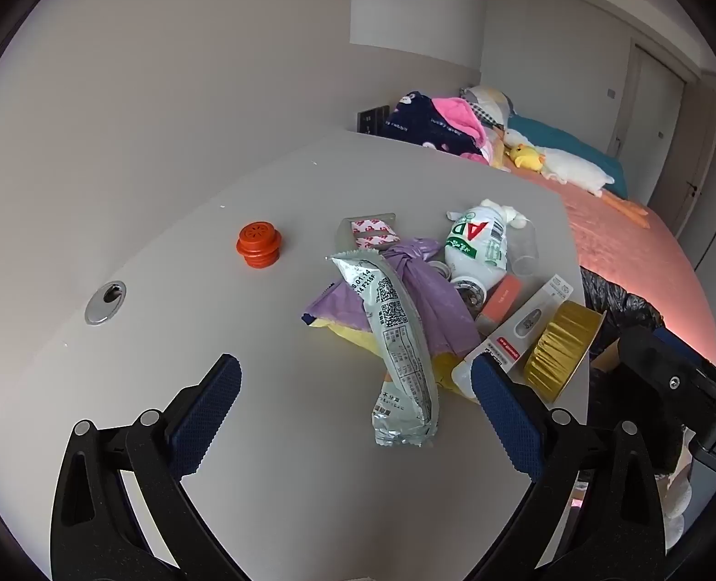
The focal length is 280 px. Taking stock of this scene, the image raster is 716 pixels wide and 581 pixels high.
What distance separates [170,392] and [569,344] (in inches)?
11.16

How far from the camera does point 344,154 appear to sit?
467 mm

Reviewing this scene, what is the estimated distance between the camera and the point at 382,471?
0.15 metres

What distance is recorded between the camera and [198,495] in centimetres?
12.1

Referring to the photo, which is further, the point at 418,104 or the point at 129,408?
the point at 418,104

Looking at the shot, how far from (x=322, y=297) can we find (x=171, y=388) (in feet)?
0.45

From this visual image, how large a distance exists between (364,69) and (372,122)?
6.02 inches

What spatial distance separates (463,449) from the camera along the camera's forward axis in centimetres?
15.4

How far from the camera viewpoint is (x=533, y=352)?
0.17 meters

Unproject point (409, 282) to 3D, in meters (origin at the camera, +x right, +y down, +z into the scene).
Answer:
(0.039, -0.006, 0.211)

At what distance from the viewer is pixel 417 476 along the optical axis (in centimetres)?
14.3

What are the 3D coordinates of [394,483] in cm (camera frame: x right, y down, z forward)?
(2.2, 11.6, 14.0)

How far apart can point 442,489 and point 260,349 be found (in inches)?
6.34

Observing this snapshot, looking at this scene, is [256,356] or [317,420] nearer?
[317,420]

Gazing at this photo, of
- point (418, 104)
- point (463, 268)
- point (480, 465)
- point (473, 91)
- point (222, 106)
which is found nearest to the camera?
point (480, 465)

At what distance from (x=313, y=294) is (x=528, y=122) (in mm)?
2104

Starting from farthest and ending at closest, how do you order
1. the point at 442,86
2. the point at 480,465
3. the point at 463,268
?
the point at 442,86, the point at 463,268, the point at 480,465

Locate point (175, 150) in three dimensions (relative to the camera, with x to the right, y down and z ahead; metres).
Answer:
(-0.224, -0.170, 0.260)

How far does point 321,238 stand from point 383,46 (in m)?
0.62

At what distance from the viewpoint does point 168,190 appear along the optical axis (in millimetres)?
279

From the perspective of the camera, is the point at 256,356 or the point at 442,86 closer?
the point at 256,356

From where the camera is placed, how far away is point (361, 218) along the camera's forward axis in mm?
267

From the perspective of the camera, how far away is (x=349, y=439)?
16.0 cm
